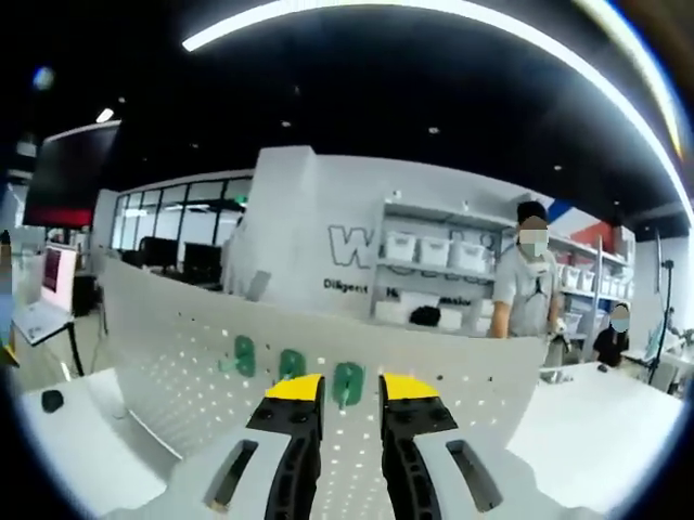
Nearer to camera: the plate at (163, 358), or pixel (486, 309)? The plate at (163, 358) is nearer.
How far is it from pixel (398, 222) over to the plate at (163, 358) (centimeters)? That's roughly 252 centimeters.
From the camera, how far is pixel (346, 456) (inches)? It's about 7 inches away.
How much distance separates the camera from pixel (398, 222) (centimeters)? Maybe 252 centimeters.
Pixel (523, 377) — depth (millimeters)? Roughly 158 millimeters.
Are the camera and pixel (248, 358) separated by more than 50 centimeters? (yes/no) No.
